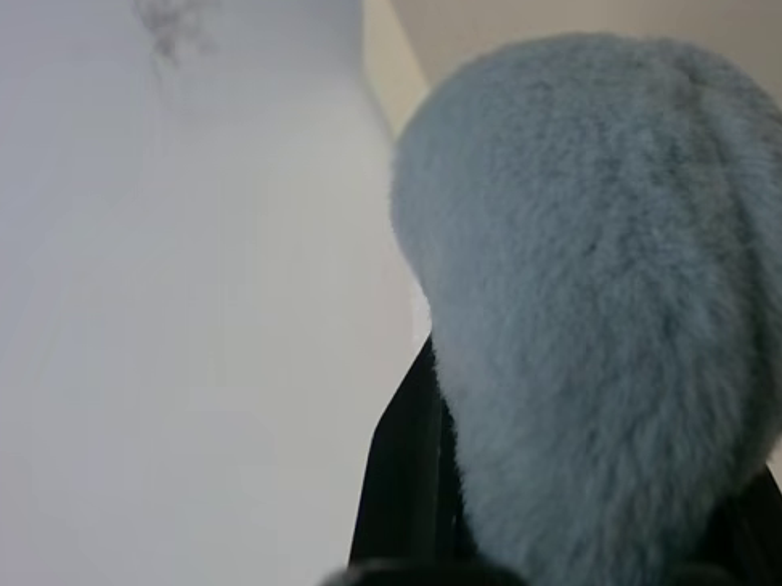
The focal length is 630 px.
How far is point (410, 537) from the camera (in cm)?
5.8
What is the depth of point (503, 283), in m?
0.059
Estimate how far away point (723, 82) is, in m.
0.074
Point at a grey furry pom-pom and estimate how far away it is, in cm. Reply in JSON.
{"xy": [612, 309], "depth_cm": 5.7}
